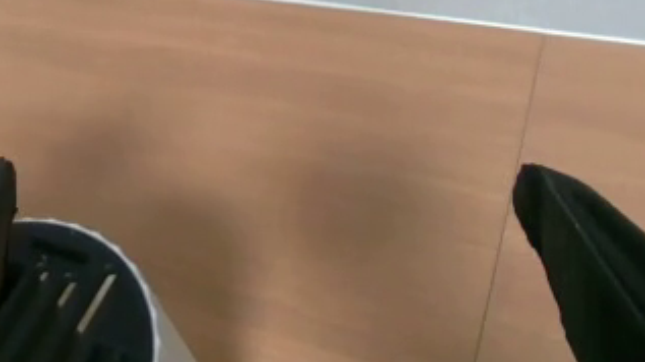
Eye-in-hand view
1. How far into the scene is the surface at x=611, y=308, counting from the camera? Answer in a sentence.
The camera is 0.104 meters from the surface at x=611, y=308.
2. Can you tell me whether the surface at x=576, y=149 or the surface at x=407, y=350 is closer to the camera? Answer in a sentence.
That's the surface at x=407, y=350.
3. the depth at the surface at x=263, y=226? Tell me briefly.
Roughly 0.512 meters from the viewpoint.
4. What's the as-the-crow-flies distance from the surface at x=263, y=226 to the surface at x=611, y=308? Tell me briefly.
0.419 meters
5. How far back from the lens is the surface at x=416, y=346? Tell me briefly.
Depth: 0.448 meters.
